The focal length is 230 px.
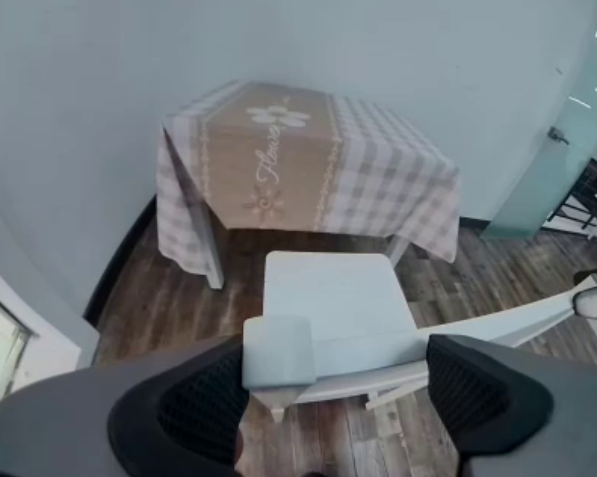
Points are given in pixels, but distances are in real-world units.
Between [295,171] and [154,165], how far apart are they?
1.053 metres

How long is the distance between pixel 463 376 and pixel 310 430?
866 mm

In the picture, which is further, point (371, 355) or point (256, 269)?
point (256, 269)

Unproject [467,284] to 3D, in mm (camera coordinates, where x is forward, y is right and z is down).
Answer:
(1169, 1039, 306)

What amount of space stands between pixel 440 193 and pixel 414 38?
0.817 meters

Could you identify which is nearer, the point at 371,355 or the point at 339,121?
the point at 371,355

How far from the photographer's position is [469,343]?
0.064 metres

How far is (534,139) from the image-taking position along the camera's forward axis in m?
0.990

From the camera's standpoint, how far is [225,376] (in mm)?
71

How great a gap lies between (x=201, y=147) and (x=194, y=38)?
30.11 inches

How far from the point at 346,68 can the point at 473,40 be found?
2.267 ft

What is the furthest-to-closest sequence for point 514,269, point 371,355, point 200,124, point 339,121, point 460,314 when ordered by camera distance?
point 514,269 > point 460,314 > point 339,121 > point 200,124 > point 371,355

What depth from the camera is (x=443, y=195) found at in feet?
1.922

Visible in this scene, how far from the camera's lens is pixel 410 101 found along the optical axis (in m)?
0.958

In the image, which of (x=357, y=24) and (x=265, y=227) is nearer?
(x=265, y=227)

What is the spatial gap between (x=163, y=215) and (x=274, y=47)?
32.77 inches

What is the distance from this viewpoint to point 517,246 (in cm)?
149.6

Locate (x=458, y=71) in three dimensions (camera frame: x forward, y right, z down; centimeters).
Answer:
(81.4, 78.3, -86.8)

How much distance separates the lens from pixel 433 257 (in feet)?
4.302

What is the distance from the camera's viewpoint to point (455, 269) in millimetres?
1252

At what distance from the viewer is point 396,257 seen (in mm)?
839

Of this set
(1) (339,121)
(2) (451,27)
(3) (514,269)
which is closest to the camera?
(1) (339,121)

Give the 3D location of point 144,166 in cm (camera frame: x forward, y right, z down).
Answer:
(110.5, -82.3, -36.2)
